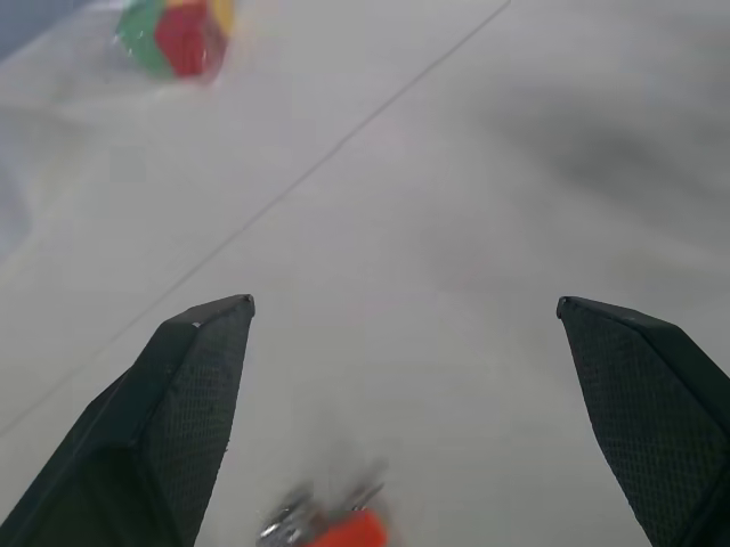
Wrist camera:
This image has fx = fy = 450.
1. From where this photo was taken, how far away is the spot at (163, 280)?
~11.2 inches.
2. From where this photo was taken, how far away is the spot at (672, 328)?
~2.9 inches.
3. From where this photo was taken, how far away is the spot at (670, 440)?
~2.6 inches.
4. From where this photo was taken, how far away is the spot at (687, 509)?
~2.5 inches.
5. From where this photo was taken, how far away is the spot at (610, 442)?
~3.2 inches.
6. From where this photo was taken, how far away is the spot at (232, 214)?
~11.8 inches.
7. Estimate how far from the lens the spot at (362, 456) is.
~7.7 inches.
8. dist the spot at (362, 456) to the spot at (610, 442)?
~5.2 inches.
